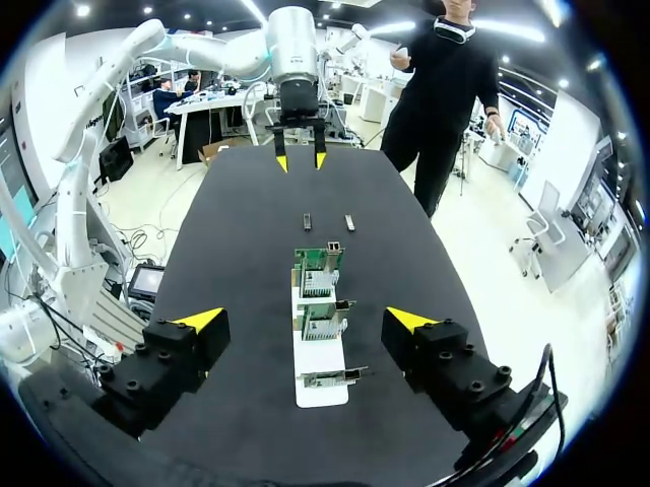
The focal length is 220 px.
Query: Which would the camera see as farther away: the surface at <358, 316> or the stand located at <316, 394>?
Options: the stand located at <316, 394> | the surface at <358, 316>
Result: the surface at <358, 316>
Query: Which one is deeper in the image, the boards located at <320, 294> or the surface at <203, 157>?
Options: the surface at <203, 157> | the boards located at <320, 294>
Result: the surface at <203, 157>
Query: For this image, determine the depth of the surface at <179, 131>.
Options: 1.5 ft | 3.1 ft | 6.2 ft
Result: 6.2 ft
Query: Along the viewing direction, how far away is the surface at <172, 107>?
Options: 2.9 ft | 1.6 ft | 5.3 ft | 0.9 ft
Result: 5.3 ft
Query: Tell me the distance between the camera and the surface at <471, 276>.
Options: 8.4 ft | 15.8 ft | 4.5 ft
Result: 4.5 ft
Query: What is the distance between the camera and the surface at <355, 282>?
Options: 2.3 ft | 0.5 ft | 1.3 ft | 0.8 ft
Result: 1.3 ft
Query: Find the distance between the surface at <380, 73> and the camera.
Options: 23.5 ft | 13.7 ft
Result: 13.7 ft
